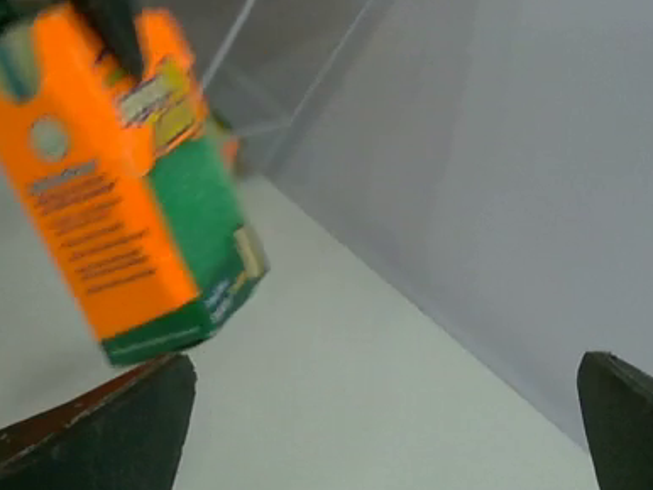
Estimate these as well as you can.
the Sponge Daddy pack near (x=112, y=161) z-depth = 21.6 cm.
the Sponge Daddy pack near (x=112, y=161) max extent = 11.7 cm.
